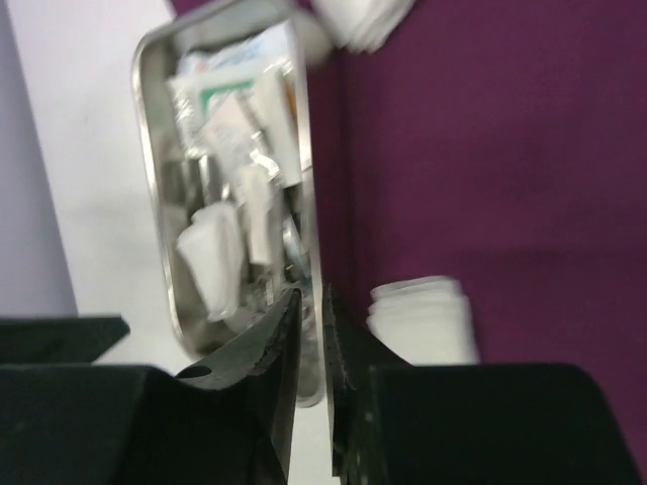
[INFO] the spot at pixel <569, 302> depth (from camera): 17.9 cm
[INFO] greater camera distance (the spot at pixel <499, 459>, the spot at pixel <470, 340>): the spot at pixel <470, 340>
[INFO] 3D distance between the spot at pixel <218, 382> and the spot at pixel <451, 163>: 16.9 cm
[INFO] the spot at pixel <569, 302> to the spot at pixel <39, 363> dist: 28.2 cm
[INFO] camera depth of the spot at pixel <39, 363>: 22.7 cm
